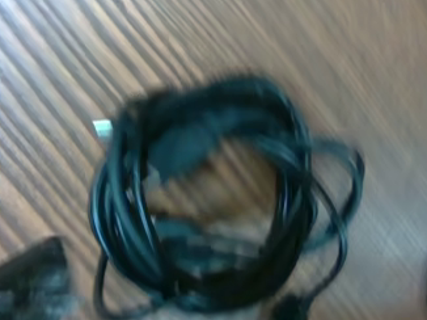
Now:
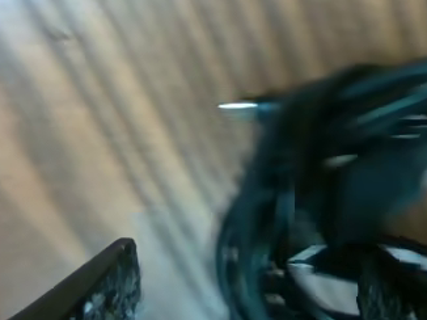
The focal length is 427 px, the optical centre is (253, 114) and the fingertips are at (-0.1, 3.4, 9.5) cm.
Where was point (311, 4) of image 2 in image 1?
[97, 95]
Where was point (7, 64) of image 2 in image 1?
out of view
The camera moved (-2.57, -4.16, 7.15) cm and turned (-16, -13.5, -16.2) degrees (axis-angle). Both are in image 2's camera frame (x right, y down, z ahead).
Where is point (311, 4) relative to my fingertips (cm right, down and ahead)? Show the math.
Match in image 1: (97, 95)
Lens distortion: small
Corrected for the turn = (97, 95) rotated by (16, 13.5, 16.2) degrees = (225, -54)
Parallax in x = 225 − 311 = -86 px
Pixels from centre = 225 − 253 = -28 px
Depth = (focal length × move right − pixels from centre × move ahead) / parallax = (427 × (-2.57) − (-28) × 7.15) / (-86) = (-1097.39 − (-200.2)) / (-86) = -897.19 / (-86) = 10.4 cm
Right of the camera = (x − centre x) × depth / focal length = (311 − 253) × 10.4 / 427 = 1.4 cm
Down from the camera = (y − centre y) × depth / focal length = (4 − 114) × 10.4 / 427 = -2.7 cm
From the fingertips = (right, down, depth) − fingertips = (1.4, -2.7, 10.4) − (-0.1, 3.4, 9.5) = (1.5, -6.1, 0.9) cm
Between the fingers? no
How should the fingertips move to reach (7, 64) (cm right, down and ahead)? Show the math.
Match in image 1: out of view, so can't triangulate
Depth ≈ 11.7 cm
Right of the camera = (x − centre x) × depth / focal length = (7 − 253) × 11.7 / 427 = -6.7 cm
Down from the camera = (y − centre y) × depth / focal length = (64 − 114) × 11.7 / 427 = -1.4 cm
From the fingertips = (right, down, depth) − fingertips = (-6.7, -1.4, 11.7) − (-0.1, 3.4, 9.5) = (-6.6, -4.8, 2.2) cm
Between the fingers? no
